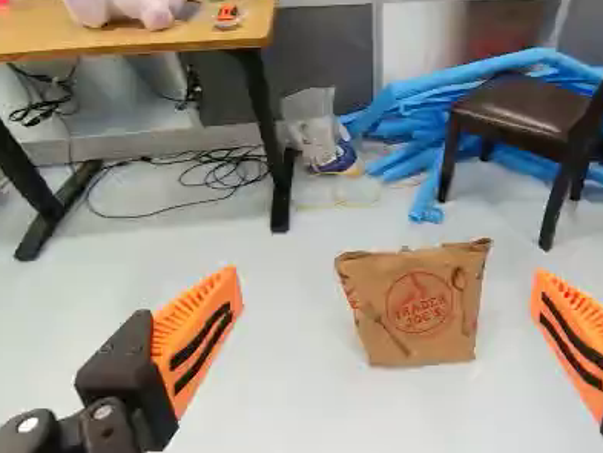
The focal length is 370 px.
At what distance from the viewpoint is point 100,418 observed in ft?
0.40

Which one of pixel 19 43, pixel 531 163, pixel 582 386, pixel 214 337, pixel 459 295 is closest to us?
pixel 582 386

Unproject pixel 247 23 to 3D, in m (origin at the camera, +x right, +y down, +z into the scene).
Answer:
(-0.145, -0.556, 1.023)

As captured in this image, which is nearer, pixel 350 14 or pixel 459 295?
pixel 459 295

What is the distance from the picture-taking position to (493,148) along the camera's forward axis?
1534mm

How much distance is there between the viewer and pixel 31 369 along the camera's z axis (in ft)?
4.01

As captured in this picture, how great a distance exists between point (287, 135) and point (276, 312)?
95.5cm

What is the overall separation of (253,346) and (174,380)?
3.435 feet

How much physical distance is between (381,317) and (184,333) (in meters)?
0.86

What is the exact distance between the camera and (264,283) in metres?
1.30

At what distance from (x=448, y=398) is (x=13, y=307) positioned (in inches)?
54.02

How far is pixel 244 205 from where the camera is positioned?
1.61 metres

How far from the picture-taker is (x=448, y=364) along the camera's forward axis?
38.50 inches

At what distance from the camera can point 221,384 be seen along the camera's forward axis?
1083 mm

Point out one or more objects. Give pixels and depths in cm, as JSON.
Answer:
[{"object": "brown paper bag", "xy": [416, 307], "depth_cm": 94.4}]

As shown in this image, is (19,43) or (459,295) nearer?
(459,295)

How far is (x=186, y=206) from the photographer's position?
165.3 cm

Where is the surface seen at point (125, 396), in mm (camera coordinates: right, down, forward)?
(-52, 51, 130)
